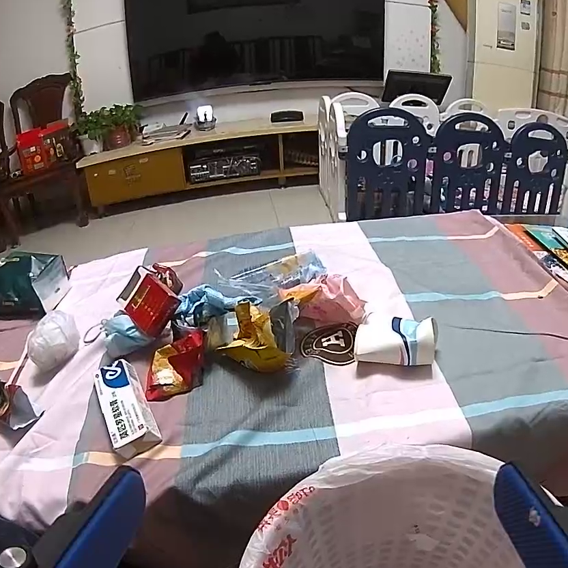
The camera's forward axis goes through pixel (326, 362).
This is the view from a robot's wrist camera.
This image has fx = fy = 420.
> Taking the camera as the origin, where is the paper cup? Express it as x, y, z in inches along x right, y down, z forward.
(3.0, -0.4, 17.6)
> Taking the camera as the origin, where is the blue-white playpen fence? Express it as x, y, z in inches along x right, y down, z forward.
(24.5, -31.3, 65.3)
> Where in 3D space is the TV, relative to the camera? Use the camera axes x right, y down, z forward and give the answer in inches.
(-17.7, -79.7, 81.4)
